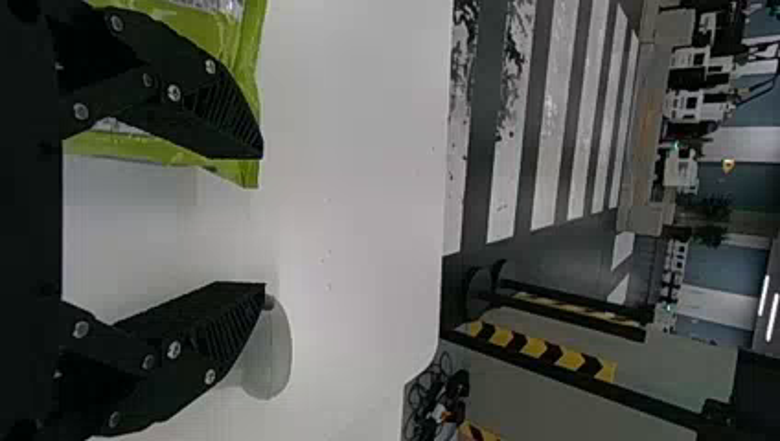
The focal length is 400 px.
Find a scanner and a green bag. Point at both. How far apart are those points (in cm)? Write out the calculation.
Scanner: pixel (267, 353), depth: about 26.9 cm
Green bag: pixel (252, 59), depth: about 25.5 cm
Offset across the image: about 19.3 cm
Depth offset = 26.9 - 25.5 = 1.4 cm
Total distance = sqrt(offset across the image^2 + depth offset^2) = sqrt(19.3^2 + 1.4^2) = 19.4 cm
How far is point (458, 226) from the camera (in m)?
2.134
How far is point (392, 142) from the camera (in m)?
0.461
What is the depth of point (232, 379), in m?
0.270
